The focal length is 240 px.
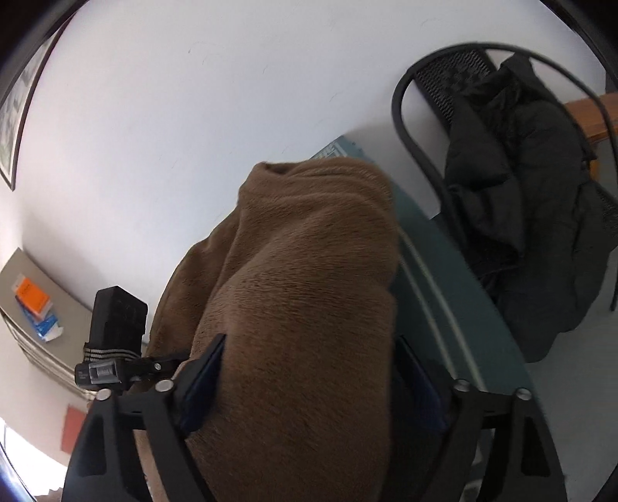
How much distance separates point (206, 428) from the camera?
6.4 cm

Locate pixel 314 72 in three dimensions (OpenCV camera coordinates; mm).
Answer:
(9, -446, 416)

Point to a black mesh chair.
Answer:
[445, 80]

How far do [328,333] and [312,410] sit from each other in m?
0.027

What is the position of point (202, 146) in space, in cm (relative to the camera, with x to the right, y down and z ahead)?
(-28.4, -31.1, 52.0)

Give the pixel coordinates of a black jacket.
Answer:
[533, 216]

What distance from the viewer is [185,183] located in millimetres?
581

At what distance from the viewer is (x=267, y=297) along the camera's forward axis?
0.282ft

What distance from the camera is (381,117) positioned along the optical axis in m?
0.501

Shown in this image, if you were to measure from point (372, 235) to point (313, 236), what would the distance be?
2.5 centimetres

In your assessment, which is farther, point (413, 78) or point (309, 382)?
point (413, 78)

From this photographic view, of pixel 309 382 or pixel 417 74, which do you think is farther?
pixel 417 74

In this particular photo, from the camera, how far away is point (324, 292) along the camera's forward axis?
8.5cm

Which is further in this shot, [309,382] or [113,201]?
[113,201]

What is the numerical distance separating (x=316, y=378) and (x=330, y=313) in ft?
0.076

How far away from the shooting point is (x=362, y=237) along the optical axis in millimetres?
95

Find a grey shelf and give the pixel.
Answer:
[43, 340]

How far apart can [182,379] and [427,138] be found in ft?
2.315

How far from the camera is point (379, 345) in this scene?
0.081 m

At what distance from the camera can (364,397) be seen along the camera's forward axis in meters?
0.069
